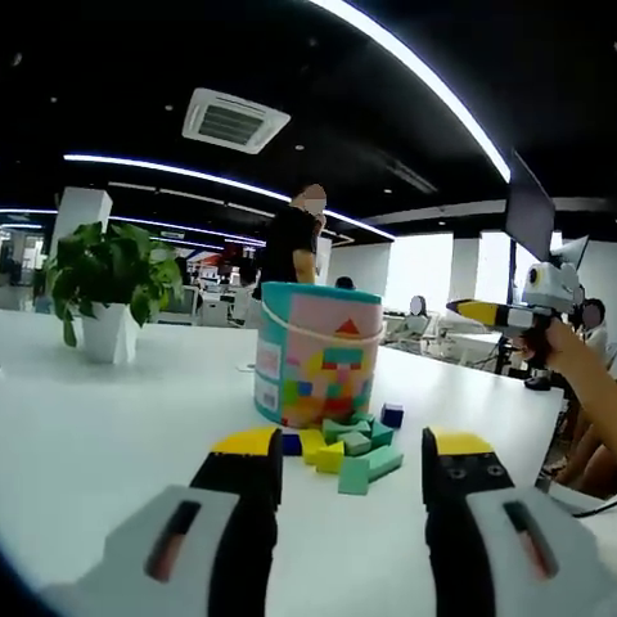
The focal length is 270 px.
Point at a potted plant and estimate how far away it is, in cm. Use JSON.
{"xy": [120, 283], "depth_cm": 37.5}
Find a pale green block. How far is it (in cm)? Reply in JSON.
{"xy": [357, 444], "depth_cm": 28.3}
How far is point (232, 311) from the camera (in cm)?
265.5
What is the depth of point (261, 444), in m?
0.091
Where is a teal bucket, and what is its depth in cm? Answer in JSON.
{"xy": [320, 333], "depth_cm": 34.7}
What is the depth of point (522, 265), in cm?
389.3
